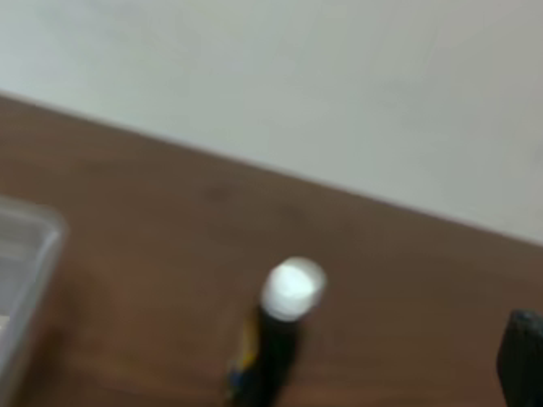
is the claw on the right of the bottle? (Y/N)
N.

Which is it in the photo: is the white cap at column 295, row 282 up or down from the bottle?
Up.

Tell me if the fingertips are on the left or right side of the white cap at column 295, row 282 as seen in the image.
Left.

